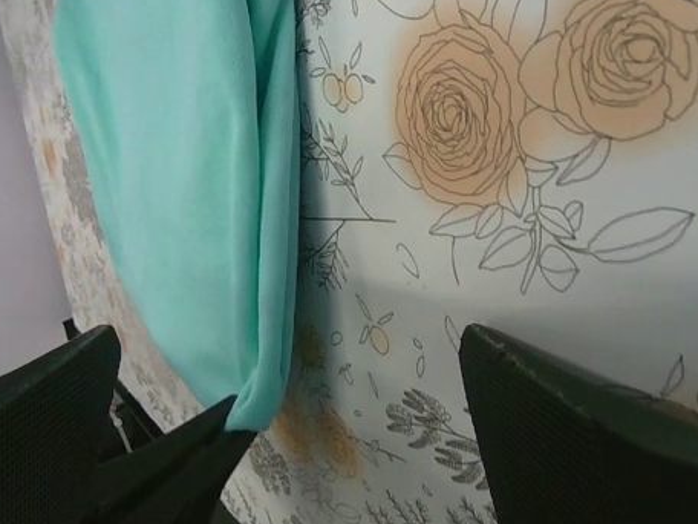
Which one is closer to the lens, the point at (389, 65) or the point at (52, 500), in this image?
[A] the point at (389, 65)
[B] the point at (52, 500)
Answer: B
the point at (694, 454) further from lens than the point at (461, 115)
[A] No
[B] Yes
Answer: A
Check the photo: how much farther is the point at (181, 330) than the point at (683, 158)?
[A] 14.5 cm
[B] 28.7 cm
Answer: A
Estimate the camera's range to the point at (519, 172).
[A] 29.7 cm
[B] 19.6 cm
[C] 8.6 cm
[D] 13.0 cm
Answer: D
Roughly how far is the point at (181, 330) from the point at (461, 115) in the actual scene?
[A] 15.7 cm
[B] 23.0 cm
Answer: A
